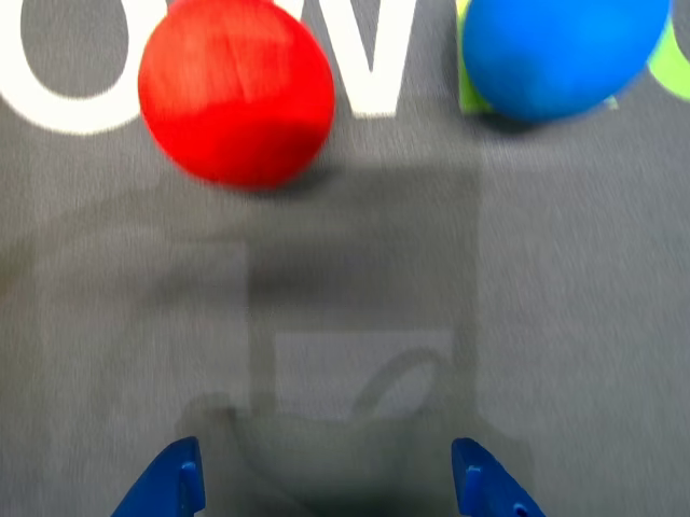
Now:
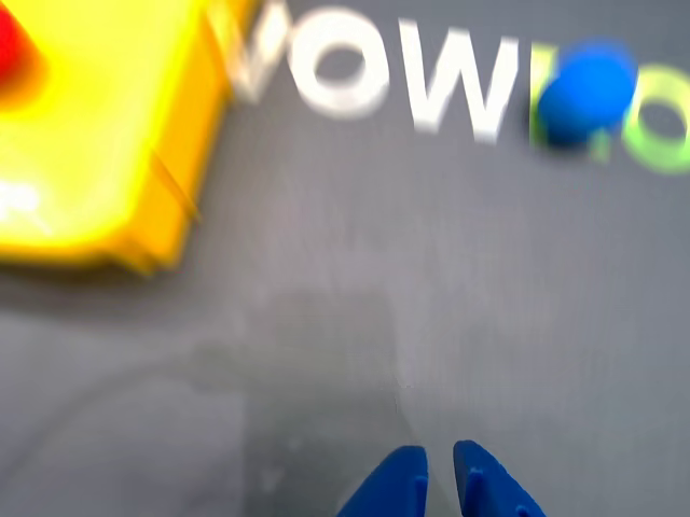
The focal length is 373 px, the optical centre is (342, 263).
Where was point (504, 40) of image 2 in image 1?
out of view
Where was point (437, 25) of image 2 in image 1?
out of view
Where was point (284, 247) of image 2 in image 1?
[139, 388]
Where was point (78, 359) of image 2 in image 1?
out of view
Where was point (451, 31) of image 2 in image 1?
out of view
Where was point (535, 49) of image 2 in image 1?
out of view
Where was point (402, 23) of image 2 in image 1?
out of view
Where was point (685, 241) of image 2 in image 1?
out of view
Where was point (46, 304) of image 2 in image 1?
out of view
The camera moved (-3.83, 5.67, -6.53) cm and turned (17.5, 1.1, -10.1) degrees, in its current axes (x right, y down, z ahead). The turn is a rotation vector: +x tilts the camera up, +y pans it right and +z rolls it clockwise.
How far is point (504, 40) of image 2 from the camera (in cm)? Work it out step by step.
In image 1: out of view, so can't triangulate
Depth ≈ 17.4 cm
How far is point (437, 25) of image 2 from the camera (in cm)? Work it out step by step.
In image 1: out of view, so can't triangulate
Depth ≈ 17.3 cm
